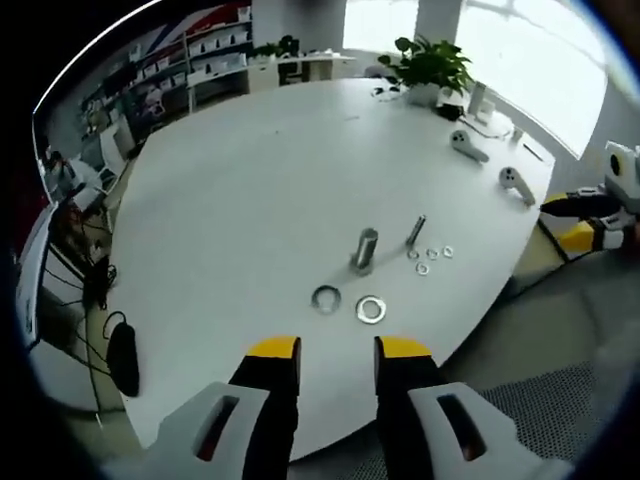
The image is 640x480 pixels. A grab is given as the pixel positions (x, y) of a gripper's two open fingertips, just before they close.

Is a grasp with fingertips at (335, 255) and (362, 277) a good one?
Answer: No

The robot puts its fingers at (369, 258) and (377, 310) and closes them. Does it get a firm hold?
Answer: No

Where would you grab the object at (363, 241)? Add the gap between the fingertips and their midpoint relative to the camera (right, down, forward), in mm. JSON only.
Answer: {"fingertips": [[348, 245], [382, 255]], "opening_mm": 40, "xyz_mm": [37, 8, 245]}

